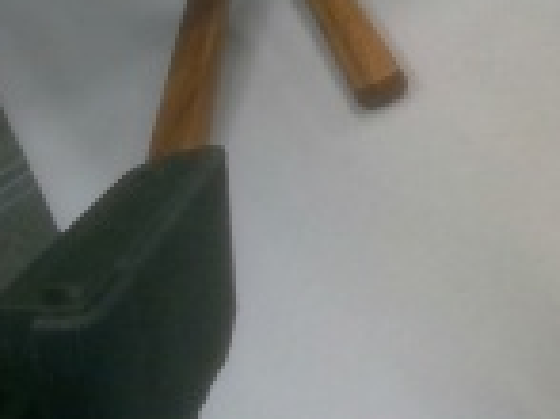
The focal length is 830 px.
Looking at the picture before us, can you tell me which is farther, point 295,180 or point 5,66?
point 5,66

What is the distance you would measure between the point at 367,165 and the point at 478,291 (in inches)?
2.17

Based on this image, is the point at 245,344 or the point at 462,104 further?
the point at 462,104

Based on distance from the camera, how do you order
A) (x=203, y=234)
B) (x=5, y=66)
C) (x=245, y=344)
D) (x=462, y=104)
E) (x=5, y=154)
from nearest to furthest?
(x=203, y=234)
(x=245, y=344)
(x=462, y=104)
(x=5, y=66)
(x=5, y=154)

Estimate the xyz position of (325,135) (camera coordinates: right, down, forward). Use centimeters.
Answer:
(1.5, -2.2, 25.0)

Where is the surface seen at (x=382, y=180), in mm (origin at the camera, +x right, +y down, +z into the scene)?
(29, -8, 230)

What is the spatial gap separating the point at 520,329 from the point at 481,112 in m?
0.071

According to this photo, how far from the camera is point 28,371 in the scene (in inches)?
2.75

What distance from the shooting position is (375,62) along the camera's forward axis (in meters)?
0.246

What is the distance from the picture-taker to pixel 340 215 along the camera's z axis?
22.8 cm

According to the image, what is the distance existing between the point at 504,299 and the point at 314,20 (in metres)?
0.134

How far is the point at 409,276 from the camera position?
0.207 meters

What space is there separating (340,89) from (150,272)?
18.8 centimetres

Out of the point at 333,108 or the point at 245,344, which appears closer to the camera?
the point at 245,344

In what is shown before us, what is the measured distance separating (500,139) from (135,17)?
16.4cm

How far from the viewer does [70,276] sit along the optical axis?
0.247 ft

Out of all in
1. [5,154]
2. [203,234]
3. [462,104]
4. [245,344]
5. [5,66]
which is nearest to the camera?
[203,234]

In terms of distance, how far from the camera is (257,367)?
0.208 m

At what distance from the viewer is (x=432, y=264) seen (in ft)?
0.678

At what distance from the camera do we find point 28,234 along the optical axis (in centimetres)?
127.2

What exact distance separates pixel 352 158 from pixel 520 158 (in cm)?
4.9

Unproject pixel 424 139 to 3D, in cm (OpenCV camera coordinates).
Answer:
(4.2, -2.0, 23.3)

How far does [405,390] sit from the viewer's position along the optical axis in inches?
7.43
